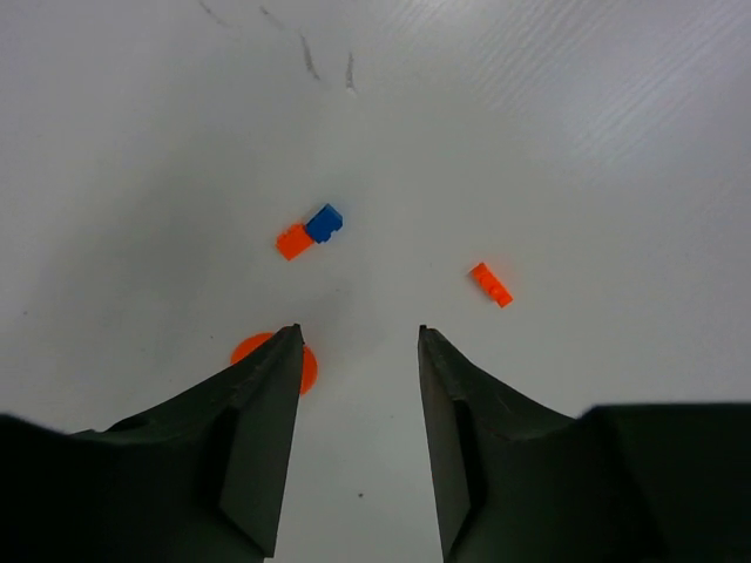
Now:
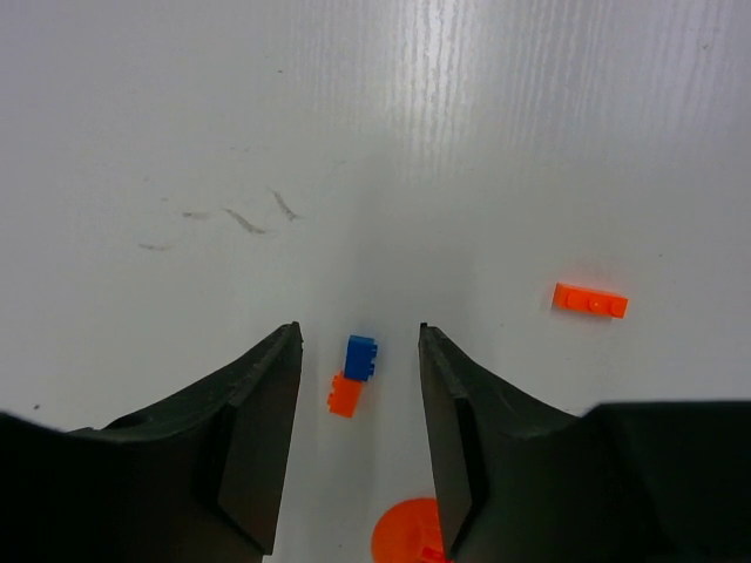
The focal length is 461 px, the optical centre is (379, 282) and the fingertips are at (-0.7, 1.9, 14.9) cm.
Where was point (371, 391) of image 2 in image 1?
[314, 250]
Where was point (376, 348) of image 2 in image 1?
[340, 226]
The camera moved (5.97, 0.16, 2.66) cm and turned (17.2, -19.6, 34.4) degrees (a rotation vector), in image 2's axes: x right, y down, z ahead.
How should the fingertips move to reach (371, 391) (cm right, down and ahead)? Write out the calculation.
Match in image 1: (314, 250)
Lens distortion: small
With the camera's turn undone = (314, 250) rotated by (-17.2, 19.6, -34.4) degrees = (501, 380)
Parallax in x = 501 − 371 = 130 px
Pixels from centre = 501 − 379 = 122 px
Depth = (focal length × move right − pixels from centre × move ahead) / parallax = (461 × 5.97 − 122 × 2.66) / 130 = (2752.17 − 324.52) / 130 = 2427.65 / 130 = 18.7 cm
Right of the camera = (x − centre x) × depth / focal length = (371 − 379) × 18.7 / 461 = -0.3 cm
Down from the camera = (y − centre y) × depth / focal length = (391 − 282) × 18.7 / 461 = 4.4 cm
Offset = (right, down, depth) − fingertips = (-0.3, 4.4, 18.7) − (-0.7, 1.9, 14.9) = (0.4, 2.5, 3.8) cm
Is that point where the fingertips would close? no
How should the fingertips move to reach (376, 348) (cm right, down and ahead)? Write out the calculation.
Match in image 1: (340, 226)
Lens distortion: small
With the camera's turn undone = (340, 226) rotated by (-17.2, 19.6, -34.4) degrees = (508, 344)
Parallax in x = 508 − 376 = 132 px
Pixels from centre = 508 − 379 = 129 px
Depth = (focal length × move right − pixels from centre × move ahead) / parallax = (461 × 5.97 − 129 × 2.66) / 132 = (2752.17 − 343.14) / 132 = 2409.03 / 132 = 18.3 cm
Right of the camera = (x − centre x) × depth / focal length = (376 − 379) × 18.3 / 461 = -0.1 cm
Down from the camera = (y − centre y) × depth / focal length = (348 − 282) × 18.3 / 461 = 2.6 cm
Offset = (right, down, depth) − fingertips = (-0.1, 2.6, 18.3) − (-0.7, 1.9, 14.9) = (0.6, 0.7, 3.4) cm
Is that point where the fingertips would close? no
